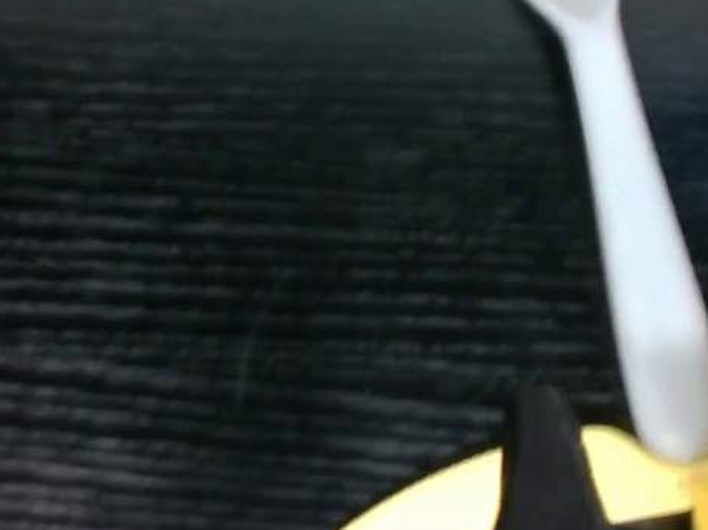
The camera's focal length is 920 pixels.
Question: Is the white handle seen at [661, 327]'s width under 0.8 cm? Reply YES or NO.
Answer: NO

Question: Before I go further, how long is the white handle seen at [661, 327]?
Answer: That's around 10.7 cm.

